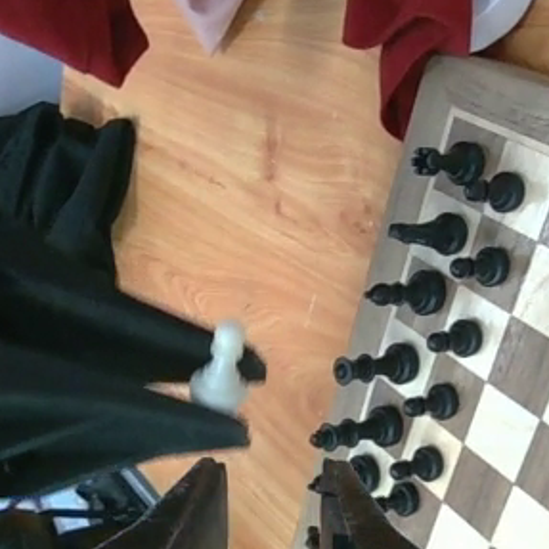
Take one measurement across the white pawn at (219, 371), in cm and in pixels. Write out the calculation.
Physical span ≈ 2.2 cm
Endpoints: (219, 326), (219, 410)
Span in pixels = 410 - 326 = 84 px
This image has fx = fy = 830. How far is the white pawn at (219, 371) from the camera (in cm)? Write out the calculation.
Distance from the camera = focal length * physical span / span in pixels = 830 * 2.2 / 84 = 21.7 cm
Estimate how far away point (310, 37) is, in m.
0.446
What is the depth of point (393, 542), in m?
0.101
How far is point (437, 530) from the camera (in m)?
0.370
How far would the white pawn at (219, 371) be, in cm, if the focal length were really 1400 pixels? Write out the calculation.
Distance from the camera = focal length * physical span / span in pixels = 1400 * 2.2 / 84 = 36.7 cm
